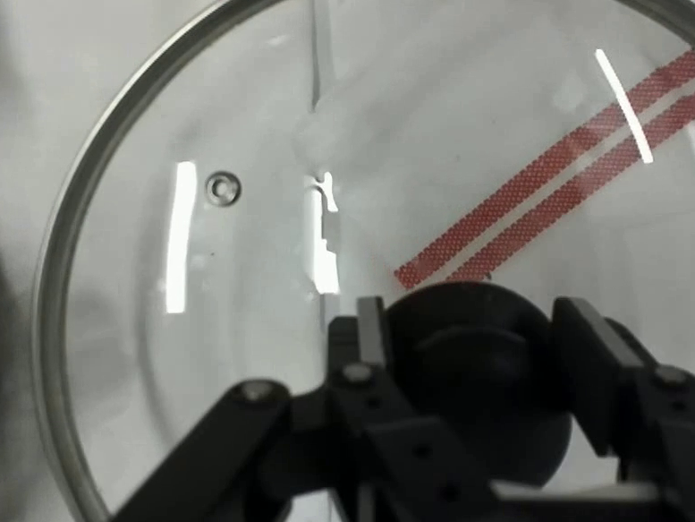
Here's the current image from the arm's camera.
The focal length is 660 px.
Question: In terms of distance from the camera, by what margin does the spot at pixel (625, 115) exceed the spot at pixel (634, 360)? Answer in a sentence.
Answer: The range offset of the spot at pixel (625, 115) beyond the spot at pixel (634, 360) is 11.3 centimeters.

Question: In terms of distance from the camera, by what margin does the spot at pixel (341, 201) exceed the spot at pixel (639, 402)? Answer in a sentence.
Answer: The range offset of the spot at pixel (341, 201) beyond the spot at pixel (639, 402) is 13.2 centimeters.

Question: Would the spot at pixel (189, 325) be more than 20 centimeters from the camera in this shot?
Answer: Yes

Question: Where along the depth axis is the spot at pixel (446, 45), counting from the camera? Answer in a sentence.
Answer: The depth at the spot at pixel (446, 45) is 24.2 centimeters.

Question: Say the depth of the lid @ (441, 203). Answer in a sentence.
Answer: Relative to the camera, the lid @ (441, 203) sits at a depth of 25.4 centimeters.

